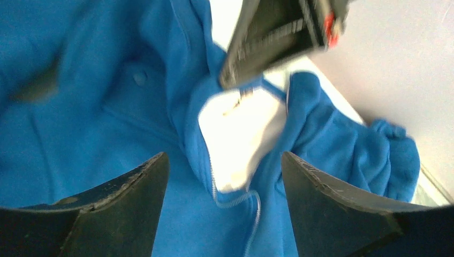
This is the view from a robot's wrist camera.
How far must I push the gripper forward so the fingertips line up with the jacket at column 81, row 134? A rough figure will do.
0.06 meters
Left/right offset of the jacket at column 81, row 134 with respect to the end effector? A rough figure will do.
left by 0.14 meters
